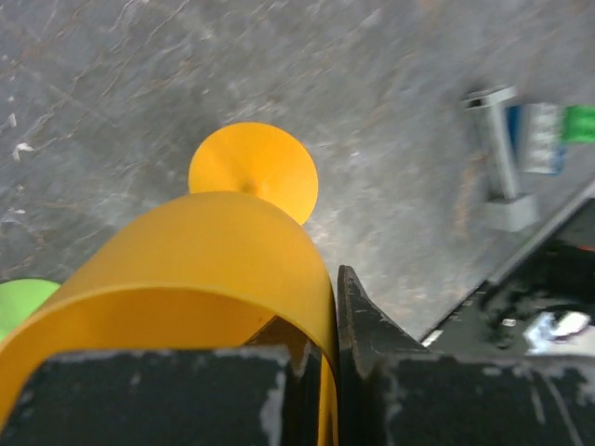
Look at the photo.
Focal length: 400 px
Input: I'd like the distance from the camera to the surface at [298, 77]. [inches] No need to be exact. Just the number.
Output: 13
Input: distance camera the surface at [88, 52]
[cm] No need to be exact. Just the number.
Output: 28
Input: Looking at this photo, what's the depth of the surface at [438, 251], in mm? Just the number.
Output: 386
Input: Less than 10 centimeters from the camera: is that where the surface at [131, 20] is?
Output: no
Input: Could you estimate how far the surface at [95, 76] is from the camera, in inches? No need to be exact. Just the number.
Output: 11
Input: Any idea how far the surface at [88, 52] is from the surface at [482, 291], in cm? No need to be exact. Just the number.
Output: 40
